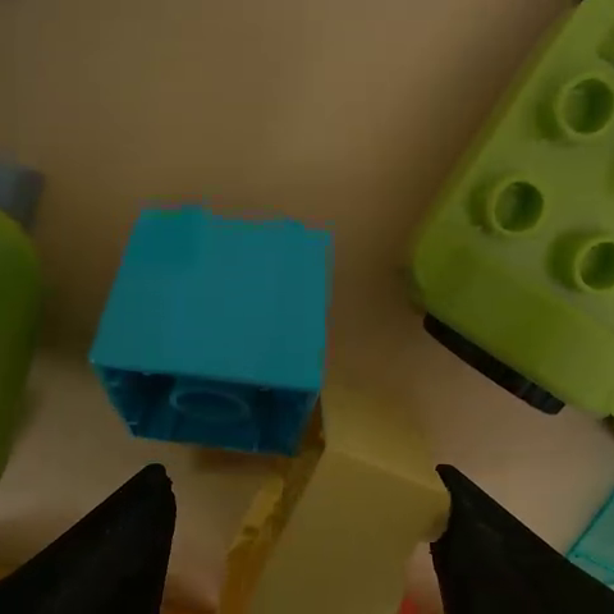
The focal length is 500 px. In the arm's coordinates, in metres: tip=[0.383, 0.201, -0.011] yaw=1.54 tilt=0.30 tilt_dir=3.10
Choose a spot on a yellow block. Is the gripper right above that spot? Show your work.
Yellow block: pixel (333, 530)
Going straight down, the gripper lands at: (297, 493)
Error right in the picture ≈ 0.005 m
Error up in the picture ≈ 0.006 m, ignoring height (the point only appears below the landing spot because of the viewpoint)
Picture right, in the arm's axes = (cos(yaw), sin(yaw)) = (cos(1.54), sin(1.54)) = (0.031, 1.000)
Picture up, in the arm's axes = (-sin(yaw), cos(yaw)) = (-1.000, 0.031)
Move = error right × picture right + error up × picture up = 0.005 × (0.031, 1.000) + 0.006 × (-1.000, 0.031) = (-0.006, 0.005) m
Goal = tip + move = (0.383, 0.201) + (-0.006, 0.005) = (0.377, 0.206) m
Distance to move = √((-0.006)² + 0.005²) = 0.008 m
Lined up (within 0.02 m)? 0.008 < 0.02, so yes
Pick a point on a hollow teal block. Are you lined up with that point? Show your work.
Hollow teal block: pixel (209, 348)
Going straight down, the gripper lands at: (297, 493)
Error right in the picture ≈ -0.011 m
Error up in the picture ≈ 0.035 m
Picture right, in the arm's axes = (cos(yaw), sin(yaw)) = (cos(1.54), sin(1.54)) = (0.031, 1.000)
Picture up, in the arm's axes = (-sin(yaw), cos(yaw)) = (-1.000, 0.031)
Move = error right × picture right + error up × picture up = -0.011 × (0.031, 1.000) + 0.035 × (-1.000, 0.031) = (-0.035, -0.010) m
Goal = tip + move = (0.383, 0.201) + (-0.035, -0.010) = (0.348, 0.191) m
Distance to move = √((-0.035)² + (-0.010)²) = 0.036 m
Lined up (within 0.02 m)? 0.036 ≥ 0.02, so no
